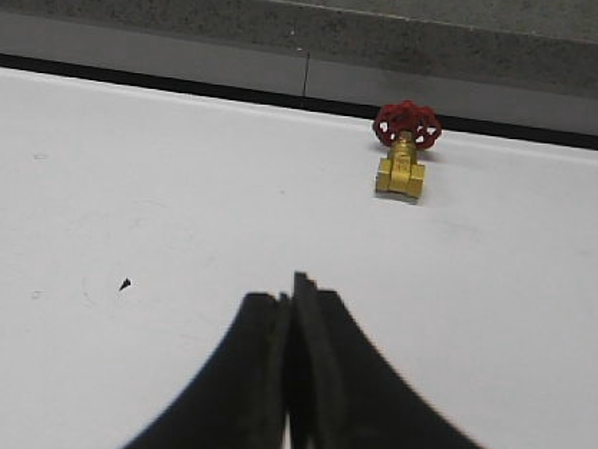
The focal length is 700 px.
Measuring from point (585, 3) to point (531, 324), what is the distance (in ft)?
0.963

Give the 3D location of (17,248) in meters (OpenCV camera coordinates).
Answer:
(-0.180, 0.015, 0.452)

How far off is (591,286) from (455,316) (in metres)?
0.100

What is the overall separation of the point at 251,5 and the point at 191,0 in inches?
1.92

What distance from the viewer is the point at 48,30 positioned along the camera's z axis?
58.7 centimetres

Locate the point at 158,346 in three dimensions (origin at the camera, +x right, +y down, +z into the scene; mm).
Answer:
(-80, 69, 403)

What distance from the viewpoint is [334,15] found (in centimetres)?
54.1

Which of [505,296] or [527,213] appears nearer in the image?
[505,296]

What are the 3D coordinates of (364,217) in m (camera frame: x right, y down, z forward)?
(0.047, -0.005, 0.504)

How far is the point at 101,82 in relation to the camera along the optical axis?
612 mm

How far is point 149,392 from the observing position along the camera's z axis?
0.380 metres

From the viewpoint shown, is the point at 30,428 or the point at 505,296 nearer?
the point at 30,428

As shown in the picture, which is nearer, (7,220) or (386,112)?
(7,220)

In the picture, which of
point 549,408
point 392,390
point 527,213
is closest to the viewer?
point 392,390

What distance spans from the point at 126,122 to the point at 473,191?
0.922 ft

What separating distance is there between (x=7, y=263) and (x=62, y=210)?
0.057 meters

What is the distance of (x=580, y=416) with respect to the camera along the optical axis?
391mm

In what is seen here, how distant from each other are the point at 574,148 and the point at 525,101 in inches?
2.33

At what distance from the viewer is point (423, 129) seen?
1.805ft

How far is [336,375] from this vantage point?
3.65 inches

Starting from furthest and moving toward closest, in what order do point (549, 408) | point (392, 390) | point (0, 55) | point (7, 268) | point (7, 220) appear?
point (0, 55) > point (7, 220) > point (7, 268) > point (549, 408) > point (392, 390)

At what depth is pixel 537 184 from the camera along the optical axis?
0.547 meters

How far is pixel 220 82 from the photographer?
60.1cm
